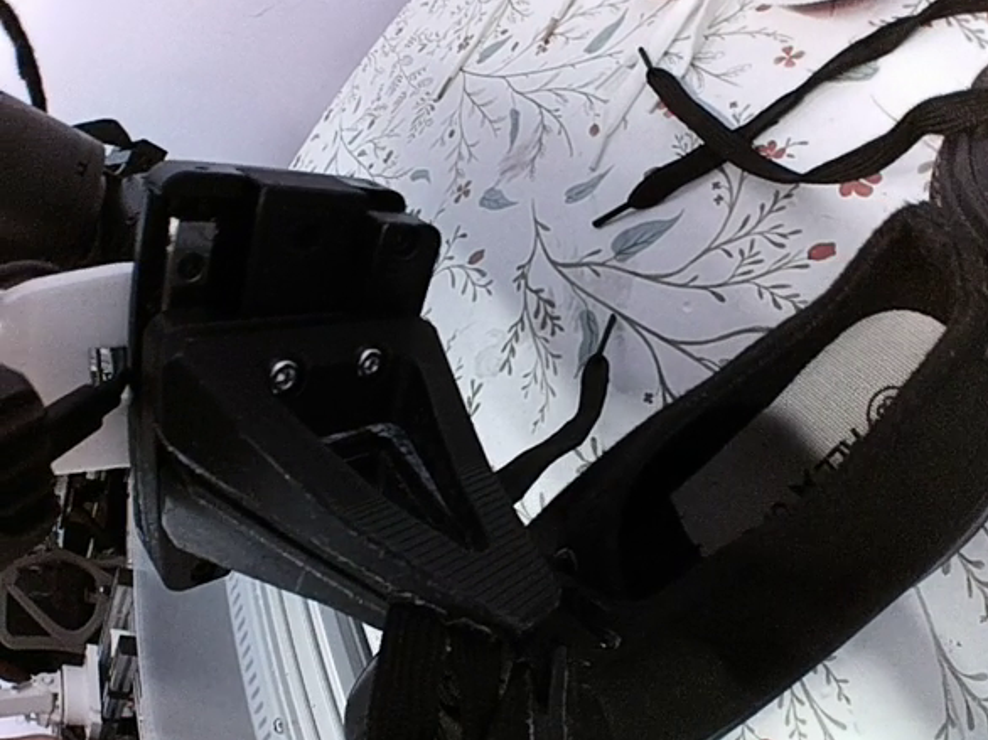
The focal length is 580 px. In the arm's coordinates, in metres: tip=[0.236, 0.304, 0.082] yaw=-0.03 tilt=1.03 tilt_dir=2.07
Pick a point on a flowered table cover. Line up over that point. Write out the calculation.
Flowered table cover: pixel (950, 702)
Going straight down, the gripper lands at: (550, 685)
Offset right in the image ≈ 0.064 m
Offset up in the image ≈ -0.021 m
Image right, in the arm's axes = (cos(yaw), sin(yaw)) = (cos(-0.03), sin(-0.03)) = (1.000, -0.030)
Image up, in the arm's axes = (-sin(yaw), cos(yaw)) = (0.030, 1.000)
Move = offset right × image right + offset up × image up = 0.064 × (1.000, -0.030) + (-0.021) × (0.030, 1.000) = (0.063, -0.023) m
Target = tip + move = (0.236, 0.304) + (0.063, -0.023) = (0.299, 0.281) m
Length of the move = √(0.063² + (-0.023)²) = 0.067 m
Lined up before moving (within 0.02 m)? 0.067 ≥ 0.02, so no
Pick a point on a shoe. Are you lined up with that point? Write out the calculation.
Shoe: pixel (692, 639)
Going straight down, the gripper lands at: (550, 685)
Offset right in the image ≈ 0.014 m
Offset up in the image ≈ 0.005 m
Image right, in the arm's axes = (cos(yaw), sin(yaw)) = (cos(-0.03), sin(-0.03)) = (1.000, -0.030)
Image up, in the arm's axes = (-sin(yaw), cos(yaw)) = (0.030, 1.000)
Move = offset right × image right + offset up × image up = 0.014 × (1.000, -0.030) + 0.005 × (0.030, 1.000) = (0.014, 0.005) m
Target = tip + move = (0.236, 0.304) + (0.014, 0.005) = (0.250, 0.309) m
Length of the move = √(0.014² + 0.005²) = 0.015 m
Lined up (within 0.02 m)? 0.015 < 0.02, so yes
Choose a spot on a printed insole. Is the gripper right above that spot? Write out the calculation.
Printed insole: pixel (830, 407)
Going straight down, the gripper lands at: (550, 685)
Offset right in the image ≈ 0.043 m
Offset up in the image ≈ 0.057 m
Image right, in the arm's axes = (cos(yaw), sin(yaw)) = (cos(-0.03), sin(-0.03)) = (1.000, -0.030)
Image up, in the arm's axes = (-sin(yaw), cos(yaw)) = (0.030, 1.000)
Move = offset right × image right + offset up × image up = 0.043 × (1.000, -0.030) + 0.057 × (0.030, 1.000) = (0.045, 0.056) m
Target = tip + move = (0.236, 0.304) + (0.045, 0.056) = (0.281, 0.360) m
Length of the move = √(0.045² + 0.056²) = 0.072 m
Lined up (within 0.02 m)? 0.072 ≥ 0.02, so no
